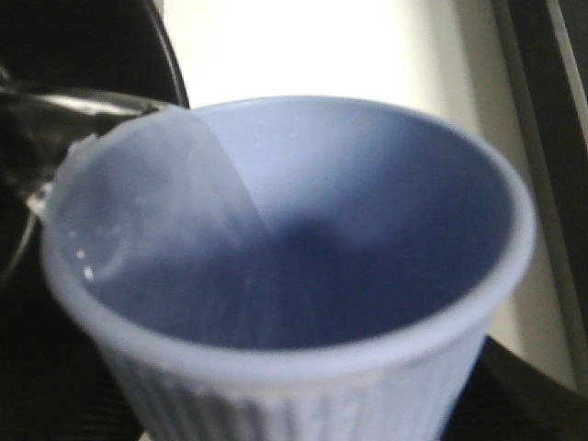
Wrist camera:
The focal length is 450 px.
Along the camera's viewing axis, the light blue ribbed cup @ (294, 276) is 14.3 cm out.
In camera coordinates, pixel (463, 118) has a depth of 34.2 cm.
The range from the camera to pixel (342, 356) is 7.8 cm.
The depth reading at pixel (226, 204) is 13.0 cm.
